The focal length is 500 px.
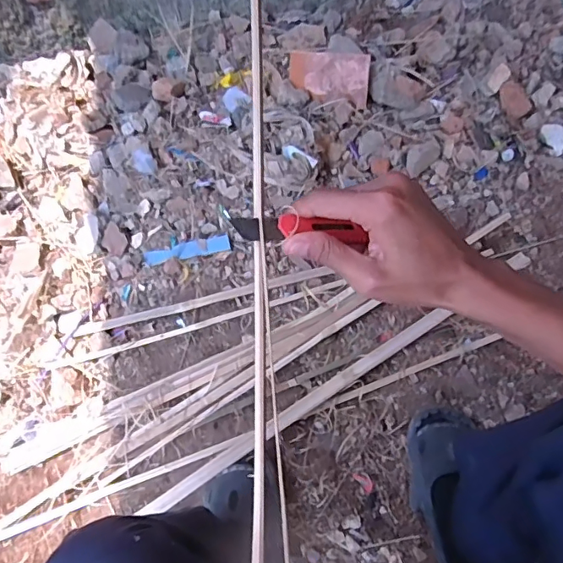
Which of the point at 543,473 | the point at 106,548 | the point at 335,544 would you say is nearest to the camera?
the point at 106,548

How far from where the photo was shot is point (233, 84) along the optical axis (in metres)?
1.296

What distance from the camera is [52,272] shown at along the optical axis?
43.29 inches

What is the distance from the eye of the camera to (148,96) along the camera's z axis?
1.296 m

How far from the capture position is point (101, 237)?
1125 millimetres

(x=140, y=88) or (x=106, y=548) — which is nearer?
(x=106, y=548)

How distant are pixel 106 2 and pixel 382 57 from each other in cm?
75.5

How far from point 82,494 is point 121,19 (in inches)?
48.47

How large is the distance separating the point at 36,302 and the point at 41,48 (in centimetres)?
80.6

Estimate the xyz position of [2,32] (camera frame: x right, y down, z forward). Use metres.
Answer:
(-0.755, -0.674, 1.385)

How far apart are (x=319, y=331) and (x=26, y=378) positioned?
593 millimetres

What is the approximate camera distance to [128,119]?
1.267 m

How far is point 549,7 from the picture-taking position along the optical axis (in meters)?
1.407

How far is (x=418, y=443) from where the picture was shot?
2.838ft

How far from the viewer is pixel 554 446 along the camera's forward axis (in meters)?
0.492

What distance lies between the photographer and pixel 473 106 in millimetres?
1236

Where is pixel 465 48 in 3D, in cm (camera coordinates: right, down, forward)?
(48.0, -60.7, 135.0)

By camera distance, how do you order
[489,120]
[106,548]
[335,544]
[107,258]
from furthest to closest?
1. [489,120]
2. [107,258]
3. [335,544]
4. [106,548]

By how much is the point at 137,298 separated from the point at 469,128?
2.863 ft

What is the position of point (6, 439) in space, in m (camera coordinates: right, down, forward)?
(-0.534, 0.306, 0.958)

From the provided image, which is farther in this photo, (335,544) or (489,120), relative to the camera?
(489,120)

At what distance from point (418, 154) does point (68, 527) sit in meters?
1.050

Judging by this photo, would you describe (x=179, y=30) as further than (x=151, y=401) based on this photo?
Yes
